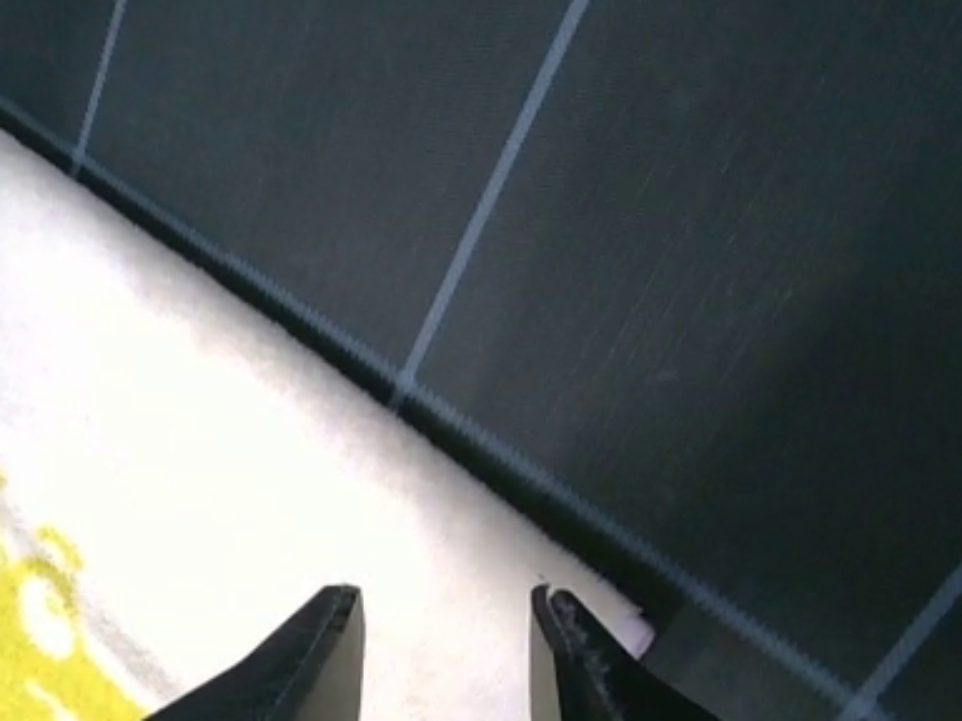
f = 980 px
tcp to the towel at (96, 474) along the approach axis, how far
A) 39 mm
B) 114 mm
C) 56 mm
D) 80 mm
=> D
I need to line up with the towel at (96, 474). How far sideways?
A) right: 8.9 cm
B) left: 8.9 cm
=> B
